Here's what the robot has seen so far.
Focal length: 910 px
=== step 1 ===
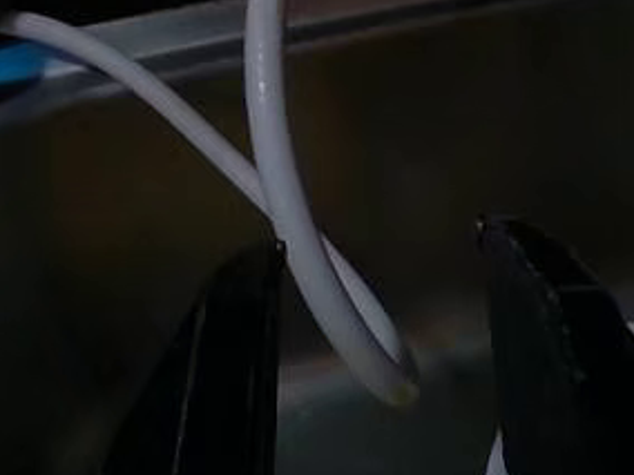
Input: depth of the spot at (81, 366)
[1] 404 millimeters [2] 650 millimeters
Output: 1
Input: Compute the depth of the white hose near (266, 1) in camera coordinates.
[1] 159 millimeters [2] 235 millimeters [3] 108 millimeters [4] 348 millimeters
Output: 2
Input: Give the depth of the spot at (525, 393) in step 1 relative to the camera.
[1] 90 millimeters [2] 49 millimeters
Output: 1
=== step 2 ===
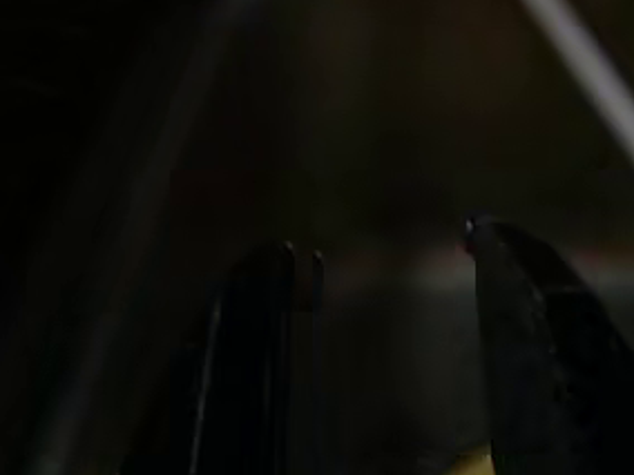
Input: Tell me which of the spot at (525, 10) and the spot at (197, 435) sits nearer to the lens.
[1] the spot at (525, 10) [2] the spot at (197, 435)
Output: 2
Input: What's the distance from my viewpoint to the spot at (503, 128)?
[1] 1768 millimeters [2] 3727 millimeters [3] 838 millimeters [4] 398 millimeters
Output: 4
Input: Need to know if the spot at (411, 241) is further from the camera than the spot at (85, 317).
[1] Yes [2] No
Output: 1
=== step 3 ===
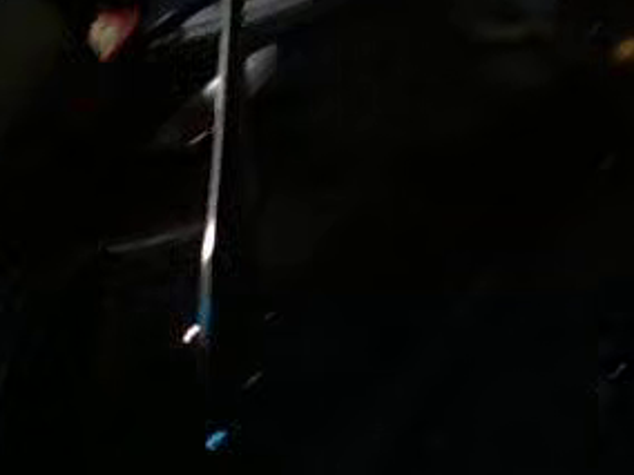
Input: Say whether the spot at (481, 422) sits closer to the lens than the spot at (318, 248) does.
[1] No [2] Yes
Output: 2
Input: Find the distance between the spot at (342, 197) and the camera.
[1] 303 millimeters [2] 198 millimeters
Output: 1
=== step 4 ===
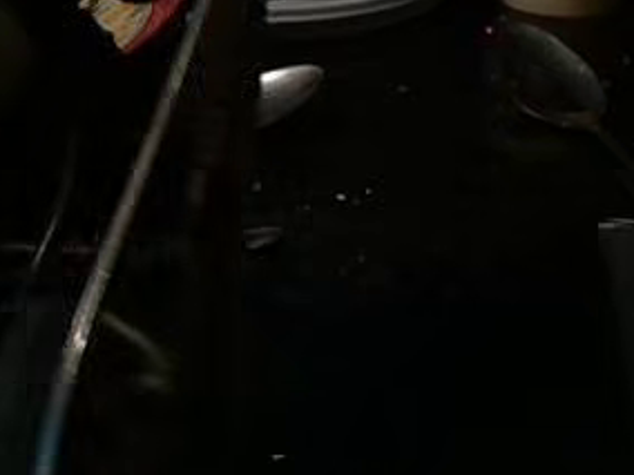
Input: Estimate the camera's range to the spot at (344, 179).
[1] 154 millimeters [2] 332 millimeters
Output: 2
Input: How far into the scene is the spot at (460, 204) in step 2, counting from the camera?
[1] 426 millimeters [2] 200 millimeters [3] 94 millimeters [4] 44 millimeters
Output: 1
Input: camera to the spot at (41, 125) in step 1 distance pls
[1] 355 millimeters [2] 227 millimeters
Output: 1
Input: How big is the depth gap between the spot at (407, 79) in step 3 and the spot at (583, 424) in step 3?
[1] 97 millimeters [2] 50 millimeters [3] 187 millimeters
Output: 3
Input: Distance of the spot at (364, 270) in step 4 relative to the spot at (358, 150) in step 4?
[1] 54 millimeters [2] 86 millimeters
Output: 2
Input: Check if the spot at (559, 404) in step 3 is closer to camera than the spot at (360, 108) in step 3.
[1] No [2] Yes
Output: 2
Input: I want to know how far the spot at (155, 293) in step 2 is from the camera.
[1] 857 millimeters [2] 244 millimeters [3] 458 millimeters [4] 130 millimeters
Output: 2
